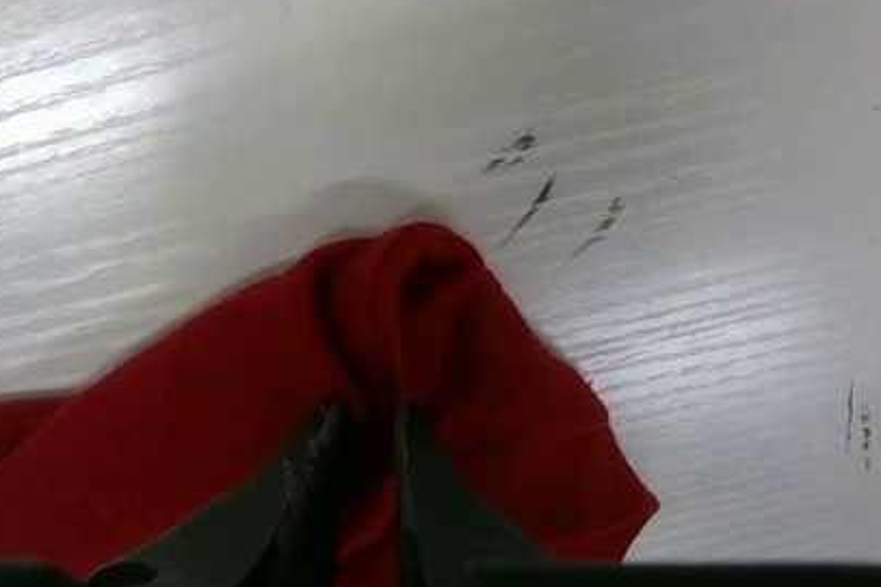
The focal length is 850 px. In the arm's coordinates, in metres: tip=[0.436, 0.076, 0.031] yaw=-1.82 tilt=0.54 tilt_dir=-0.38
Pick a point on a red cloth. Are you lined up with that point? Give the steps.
Red cloth: at (399, 317)
Going straight down, the gripper lands at: (367, 404)
Error right in the picture ≈ 0.006 m
Error up in the picture ≈ 0.016 m
Picture right, in the arm's axes = (cos(yaw), sin(yaw)) = (cos(-1.82), sin(-1.82)) = (-0.247, -0.969)
Picture up, in the arm's axes = (-sin(yaw), cos(yaw)) = (0.969, -0.247)
Move = error right × picture right + error up × picture up = 0.006 × (-0.247, -0.969) + 0.016 × (0.969, -0.247) = (0.014, -0.010) m
New position = tip + move = (0.436, 0.076) + (0.014, -0.010) = (0.450, 0.066) m
Length of the move = √(0.014² + (-0.010)²) = 0.017 m
Lined up (within 0.02 m)? 0.017 < 0.02, so yes
